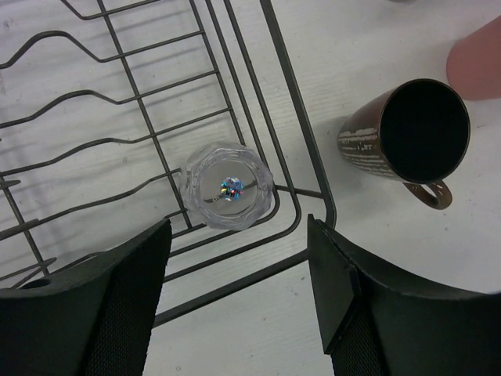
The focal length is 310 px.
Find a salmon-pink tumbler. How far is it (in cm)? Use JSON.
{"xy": [473, 60], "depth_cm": 25.3}
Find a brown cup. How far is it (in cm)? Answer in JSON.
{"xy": [408, 137], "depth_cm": 23.6}
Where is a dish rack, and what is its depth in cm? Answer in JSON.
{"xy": [27, 225], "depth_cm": 23.4}
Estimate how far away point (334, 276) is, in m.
0.103
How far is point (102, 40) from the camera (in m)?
0.236
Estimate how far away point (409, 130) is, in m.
0.233
